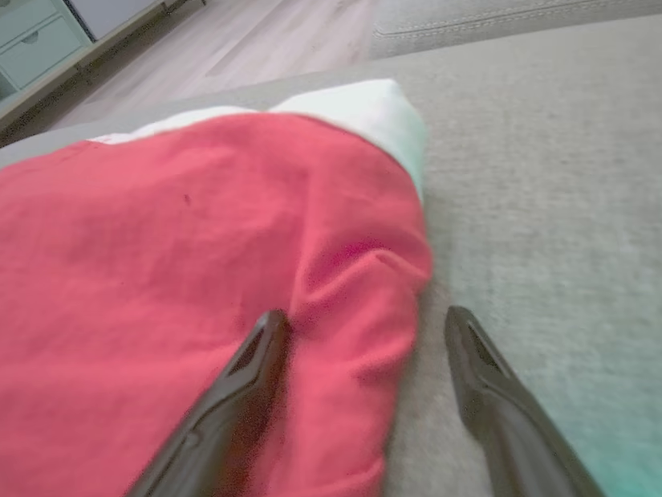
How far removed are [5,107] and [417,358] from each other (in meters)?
2.210

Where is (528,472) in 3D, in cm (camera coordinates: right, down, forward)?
(3.2, 3.6, 5.9)

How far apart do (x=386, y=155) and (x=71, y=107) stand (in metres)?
2.373

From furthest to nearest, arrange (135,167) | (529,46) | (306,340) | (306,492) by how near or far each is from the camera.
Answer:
(529,46) > (135,167) > (306,340) > (306,492)

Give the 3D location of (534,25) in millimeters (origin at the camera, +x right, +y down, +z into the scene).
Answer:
(176, -193, 345)

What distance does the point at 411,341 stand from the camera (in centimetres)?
8.9

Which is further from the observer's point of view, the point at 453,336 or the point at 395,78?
the point at 395,78

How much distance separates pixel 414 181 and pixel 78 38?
242.8 cm

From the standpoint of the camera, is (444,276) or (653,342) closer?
(653,342)

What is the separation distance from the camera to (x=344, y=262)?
0.097 meters

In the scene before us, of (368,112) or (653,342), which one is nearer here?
(653,342)

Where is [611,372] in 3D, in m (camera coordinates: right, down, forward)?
(0.058, 0.025, 0.075)

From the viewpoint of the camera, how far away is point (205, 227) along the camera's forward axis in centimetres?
10.9

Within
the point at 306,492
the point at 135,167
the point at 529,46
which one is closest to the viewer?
the point at 306,492

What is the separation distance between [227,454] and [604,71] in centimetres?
18.9

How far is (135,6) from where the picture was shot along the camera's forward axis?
89.18 inches

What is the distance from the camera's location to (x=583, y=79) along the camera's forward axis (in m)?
0.155

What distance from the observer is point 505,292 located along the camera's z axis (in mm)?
96

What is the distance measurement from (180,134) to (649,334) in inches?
5.40

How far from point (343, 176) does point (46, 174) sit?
104mm

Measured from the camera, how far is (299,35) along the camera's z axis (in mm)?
1637

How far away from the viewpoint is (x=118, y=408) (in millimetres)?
90

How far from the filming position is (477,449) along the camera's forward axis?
0.074 meters
